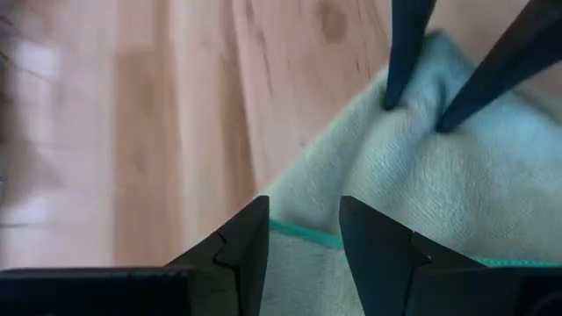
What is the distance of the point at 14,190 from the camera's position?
0.18 metres

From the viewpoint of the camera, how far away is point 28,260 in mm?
165

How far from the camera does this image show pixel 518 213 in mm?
144

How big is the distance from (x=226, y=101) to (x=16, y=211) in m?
0.15

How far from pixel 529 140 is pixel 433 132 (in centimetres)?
4.9

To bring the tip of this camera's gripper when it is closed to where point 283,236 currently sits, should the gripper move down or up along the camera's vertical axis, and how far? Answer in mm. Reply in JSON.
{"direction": "down", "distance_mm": 21}

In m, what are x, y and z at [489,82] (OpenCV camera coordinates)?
(0.093, -0.035, 0.126)

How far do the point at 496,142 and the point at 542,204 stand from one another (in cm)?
3.7

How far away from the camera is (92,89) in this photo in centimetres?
19.2

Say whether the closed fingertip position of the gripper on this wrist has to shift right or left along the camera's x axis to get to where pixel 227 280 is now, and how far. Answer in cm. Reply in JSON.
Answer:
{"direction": "left", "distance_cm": 2.0}

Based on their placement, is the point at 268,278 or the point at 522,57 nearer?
the point at 522,57

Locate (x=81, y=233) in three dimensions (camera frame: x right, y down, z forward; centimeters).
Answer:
(-12.0, 4.3, 16.7)

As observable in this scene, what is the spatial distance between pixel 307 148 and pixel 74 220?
146 millimetres

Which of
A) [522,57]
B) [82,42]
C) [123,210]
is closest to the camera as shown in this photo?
[522,57]

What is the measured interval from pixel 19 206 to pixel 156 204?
8.9 cm

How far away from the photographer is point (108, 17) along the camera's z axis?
20.6cm

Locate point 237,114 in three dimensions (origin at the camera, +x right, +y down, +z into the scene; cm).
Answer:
(-2.8, -2.9, 17.8)

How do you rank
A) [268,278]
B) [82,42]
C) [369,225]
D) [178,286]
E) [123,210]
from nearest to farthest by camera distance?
[178,286] → [369,225] → [268,278] → [123,210] → [82,42]

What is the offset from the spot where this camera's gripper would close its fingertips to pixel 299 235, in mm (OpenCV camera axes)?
(-2, 20, 40)

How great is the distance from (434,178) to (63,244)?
21.4cm

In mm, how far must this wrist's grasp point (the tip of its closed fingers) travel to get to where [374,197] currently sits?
54

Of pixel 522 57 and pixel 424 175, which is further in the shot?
pixel 424 175

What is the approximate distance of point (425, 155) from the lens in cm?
15.4

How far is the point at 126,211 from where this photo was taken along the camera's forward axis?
168mm

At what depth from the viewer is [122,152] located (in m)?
0.18

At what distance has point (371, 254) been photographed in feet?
0.26

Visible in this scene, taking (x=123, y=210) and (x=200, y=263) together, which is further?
(x=123, y=210)
